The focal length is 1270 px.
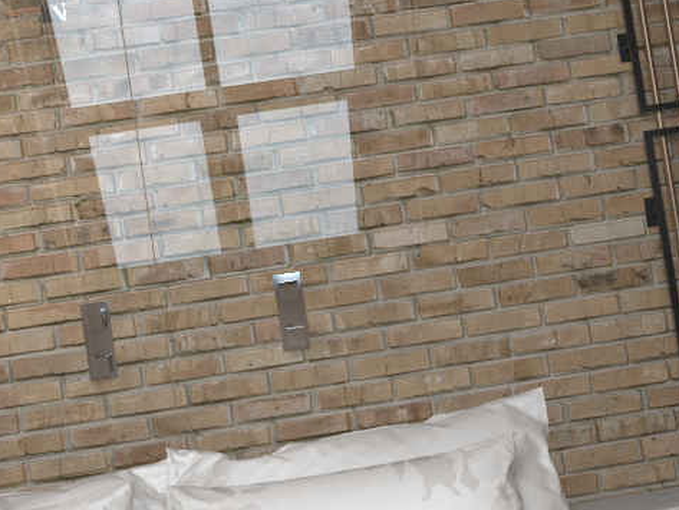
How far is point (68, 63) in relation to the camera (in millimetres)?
3058

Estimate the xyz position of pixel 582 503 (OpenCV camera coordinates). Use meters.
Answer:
(0.58, 0.60, 3.10)

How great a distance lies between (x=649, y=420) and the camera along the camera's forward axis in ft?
10.3

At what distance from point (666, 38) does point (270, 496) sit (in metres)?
1.51

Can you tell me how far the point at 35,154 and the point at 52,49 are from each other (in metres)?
0.26

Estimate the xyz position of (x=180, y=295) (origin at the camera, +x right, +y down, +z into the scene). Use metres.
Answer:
(-0.38, 0.10, 3.06)

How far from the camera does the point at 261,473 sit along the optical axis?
2735 mm

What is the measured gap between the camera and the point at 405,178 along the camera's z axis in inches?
122

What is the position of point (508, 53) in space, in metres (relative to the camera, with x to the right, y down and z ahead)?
(0.42, -0.50, 3.13)

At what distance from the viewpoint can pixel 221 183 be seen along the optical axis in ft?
10.1

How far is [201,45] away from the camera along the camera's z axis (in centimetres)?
308

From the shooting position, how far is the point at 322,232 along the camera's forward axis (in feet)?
10.1

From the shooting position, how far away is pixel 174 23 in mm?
3075

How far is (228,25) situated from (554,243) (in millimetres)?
959

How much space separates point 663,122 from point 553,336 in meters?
0.60

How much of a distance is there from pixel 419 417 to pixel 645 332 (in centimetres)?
59

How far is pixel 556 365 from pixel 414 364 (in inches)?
13.7

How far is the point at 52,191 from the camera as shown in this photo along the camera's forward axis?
10.0 feet
